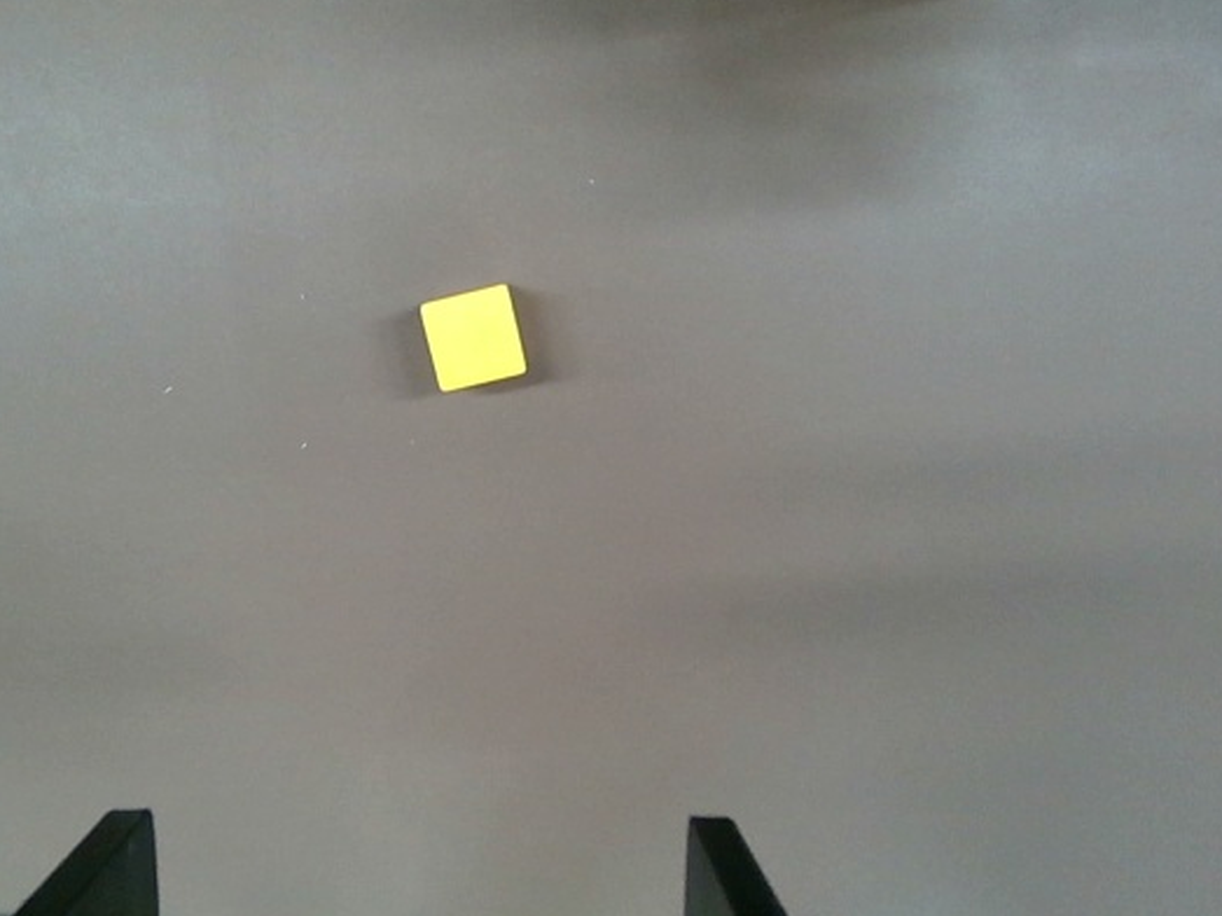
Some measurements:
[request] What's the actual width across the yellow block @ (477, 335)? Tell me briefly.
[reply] 2.0 inches wide.
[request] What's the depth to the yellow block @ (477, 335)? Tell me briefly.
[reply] That's 19.7 inches.
